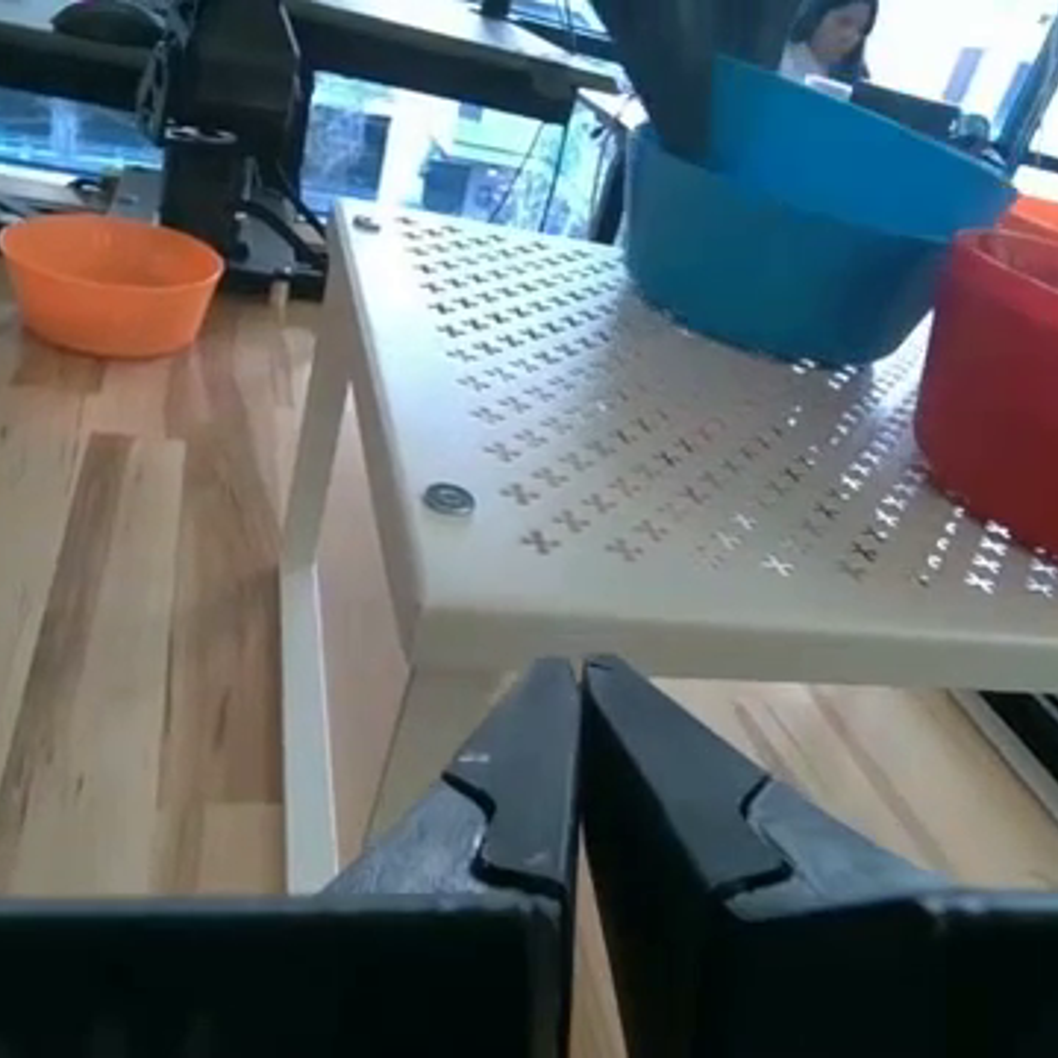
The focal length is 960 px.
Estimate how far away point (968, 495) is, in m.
0.221
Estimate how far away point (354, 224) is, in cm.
30.2
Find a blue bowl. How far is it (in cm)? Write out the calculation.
Position in the image: (800, 283)
Opposite edges: (735, 346), (788, 202)
Apparent size = √((788 - 735)² + (346 - 202)²) = 153 px
Physical size ≈ 4.2 cm
Depth = focal length · physical size / apparent size = 960 · 4.2 / 153 = 26.4 cm
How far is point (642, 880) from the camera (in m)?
0.076
